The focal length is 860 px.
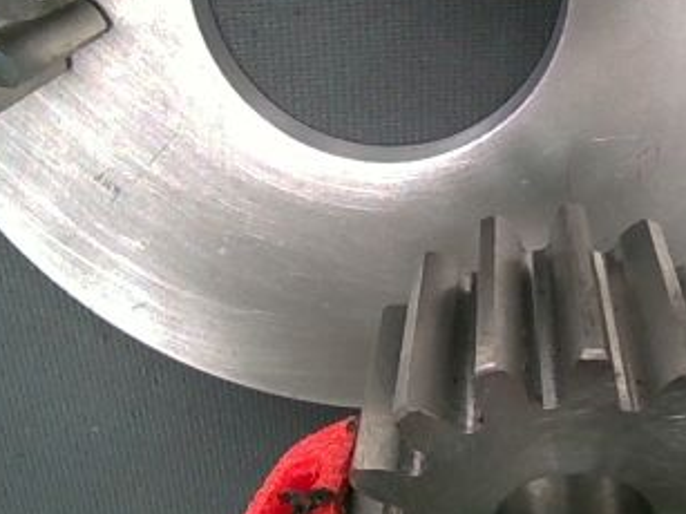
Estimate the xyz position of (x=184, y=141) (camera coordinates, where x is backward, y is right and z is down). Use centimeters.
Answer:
(-12.7, -2.2, -1.7)

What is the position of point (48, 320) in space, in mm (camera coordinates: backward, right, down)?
(-153, -48, 10)

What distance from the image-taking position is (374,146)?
0.129 meters

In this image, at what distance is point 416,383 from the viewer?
77 mm

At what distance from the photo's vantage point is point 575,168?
12.0cm

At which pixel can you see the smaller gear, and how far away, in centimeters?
[573,461], 7.5 centimeters

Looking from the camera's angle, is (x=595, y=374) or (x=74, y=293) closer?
(x=595, y=374)

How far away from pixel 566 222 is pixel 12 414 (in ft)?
0.379

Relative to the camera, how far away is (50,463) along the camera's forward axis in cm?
16.8

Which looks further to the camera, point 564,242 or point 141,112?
point 141,112

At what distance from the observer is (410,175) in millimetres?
125

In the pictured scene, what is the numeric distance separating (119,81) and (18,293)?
4.6cm

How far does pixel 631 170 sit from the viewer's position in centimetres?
11.9

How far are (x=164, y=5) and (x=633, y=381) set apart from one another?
0.265 ft

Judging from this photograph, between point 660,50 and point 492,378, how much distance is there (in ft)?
0.206

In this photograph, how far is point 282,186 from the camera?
0.420 feet

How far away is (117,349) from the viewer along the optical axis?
0.154m

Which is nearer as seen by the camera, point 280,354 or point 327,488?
point 327,488
